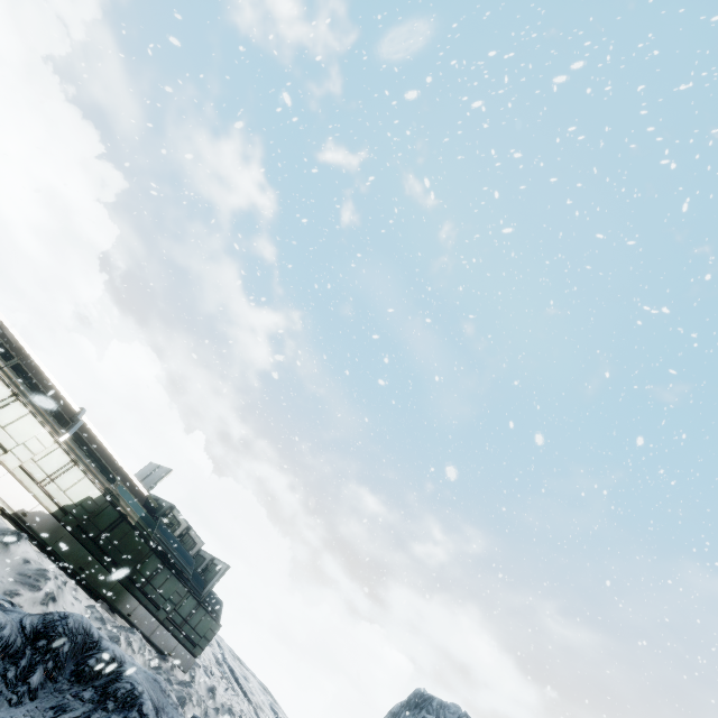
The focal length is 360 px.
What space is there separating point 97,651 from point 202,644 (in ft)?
69.0

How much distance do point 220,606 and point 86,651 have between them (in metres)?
22.0

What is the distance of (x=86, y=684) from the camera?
403cm

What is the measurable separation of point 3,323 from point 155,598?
601 inches

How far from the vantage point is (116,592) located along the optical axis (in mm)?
17094

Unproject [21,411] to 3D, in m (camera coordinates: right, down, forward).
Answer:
(-13.79, 2.13, 14.68)

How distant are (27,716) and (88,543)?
54.3ft

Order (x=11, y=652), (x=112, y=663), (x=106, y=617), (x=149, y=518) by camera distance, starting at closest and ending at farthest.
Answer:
1. (x=11, y=652)
2. (x=112, y=663)
3. (x=106, y=617)
4. (x=149, y=518)

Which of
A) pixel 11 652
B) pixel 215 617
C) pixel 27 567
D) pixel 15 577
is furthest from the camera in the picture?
pixel 215 617

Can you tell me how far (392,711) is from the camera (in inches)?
1239

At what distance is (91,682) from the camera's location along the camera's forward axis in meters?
4.08

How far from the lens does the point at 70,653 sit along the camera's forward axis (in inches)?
161

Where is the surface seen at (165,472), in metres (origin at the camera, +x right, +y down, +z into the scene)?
(-13.34, 7.85, 24.75)

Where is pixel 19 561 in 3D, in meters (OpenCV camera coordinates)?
(-10.69, 6.38, 11.31)

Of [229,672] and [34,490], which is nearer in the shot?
[34,490]

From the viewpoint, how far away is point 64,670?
3959 mm

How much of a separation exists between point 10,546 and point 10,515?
13.7ft

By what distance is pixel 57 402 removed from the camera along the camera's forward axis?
17.4m

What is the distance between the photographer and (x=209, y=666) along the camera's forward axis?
29.6 metres

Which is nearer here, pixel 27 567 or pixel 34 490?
pixel 27 567

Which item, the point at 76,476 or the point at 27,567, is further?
the point at 76,476

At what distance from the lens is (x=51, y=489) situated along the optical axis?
15336 mm

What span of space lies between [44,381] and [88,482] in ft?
17.6
